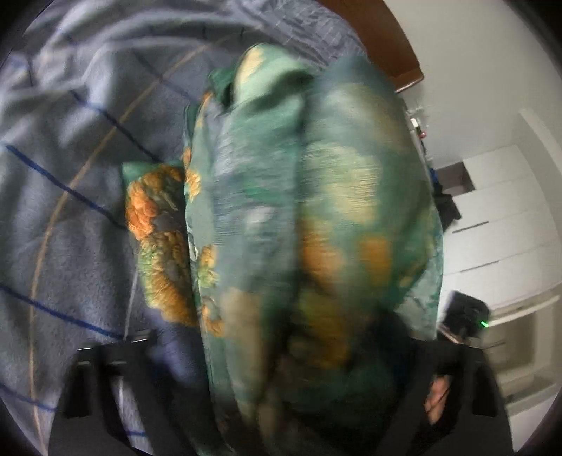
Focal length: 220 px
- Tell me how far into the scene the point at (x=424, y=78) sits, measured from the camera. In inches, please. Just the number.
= 48.2
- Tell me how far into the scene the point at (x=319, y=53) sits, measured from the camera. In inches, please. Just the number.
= 20.7
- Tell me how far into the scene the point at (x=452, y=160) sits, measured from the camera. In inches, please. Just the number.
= 79.3
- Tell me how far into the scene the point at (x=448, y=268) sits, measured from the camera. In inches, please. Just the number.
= 71.2
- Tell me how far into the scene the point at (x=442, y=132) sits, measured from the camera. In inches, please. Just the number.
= 67.2
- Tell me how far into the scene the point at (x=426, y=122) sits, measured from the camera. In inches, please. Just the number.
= 64.3
